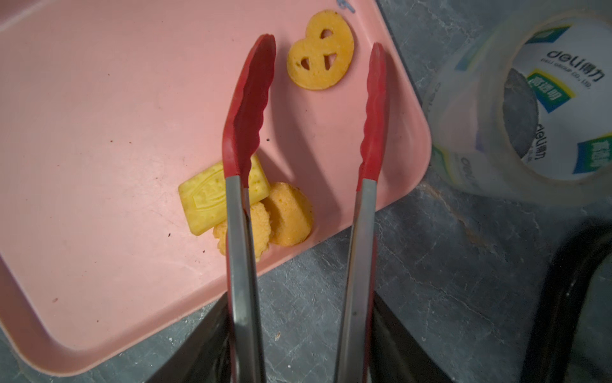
Prompt: how far up or down should you move the gripper, in its own frame, to line up on the tape roll? Answer in a sentence.
Response: The gripper's vertical error to the tape roll, expressed in its own frame, is 70 millimetres up.

Prompt: how far ahead along the gripper direction is the pretzel-shaped cookie
Answer in a sentence.
Response: The gripper's remaining advance to be level with the pretzel-shaped cookie is 99 millimetres.

Prompt: Should you shift left or right to be lined up with the pretzel-shaped cookie? Answer in a sentence.
Response: To line up with the pretzel-shaped cookie, the gripper must shift right.

Prompt: What side-to-side motion aligns the claw with the tape roll? Answer in a sentence.
Response: The side offset from the fingertips to the tape roll works out to 165 millimetres to the right.

Prompt: Can you tell how far the tape roll is from the camera? Answer in a sentence.
Response: The tape roll is at a depth of 156 millimetres.

